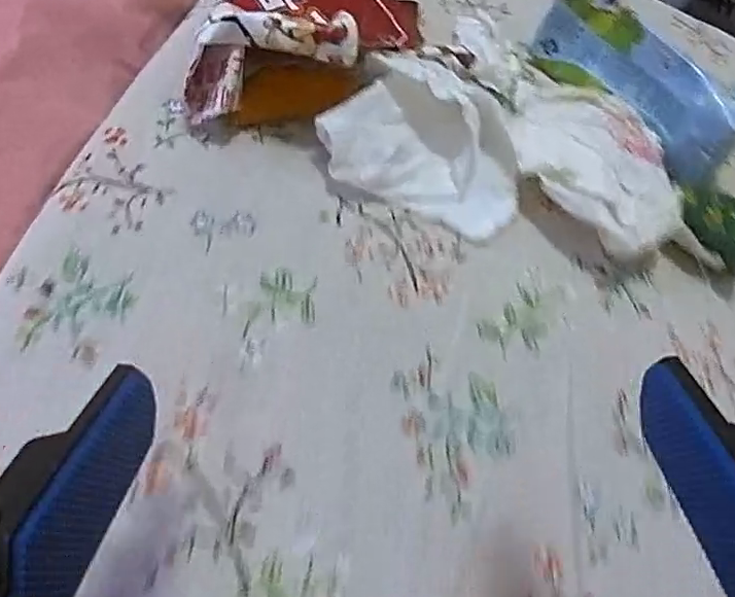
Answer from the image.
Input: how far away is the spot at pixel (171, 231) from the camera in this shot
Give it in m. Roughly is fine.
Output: Approx. 0.21 meters
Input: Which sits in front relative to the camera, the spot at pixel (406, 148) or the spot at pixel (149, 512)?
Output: The spot at pixel (149, 512)
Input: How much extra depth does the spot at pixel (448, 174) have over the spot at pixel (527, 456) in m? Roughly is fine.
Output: Approx. 0.06 meters
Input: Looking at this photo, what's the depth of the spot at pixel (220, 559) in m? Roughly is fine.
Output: Approx. 0.16 meters
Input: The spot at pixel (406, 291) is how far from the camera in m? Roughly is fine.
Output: Approx. 0.23 meters
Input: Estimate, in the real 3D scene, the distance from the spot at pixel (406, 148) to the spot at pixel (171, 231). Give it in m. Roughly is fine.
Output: Approx. 0.10 meters
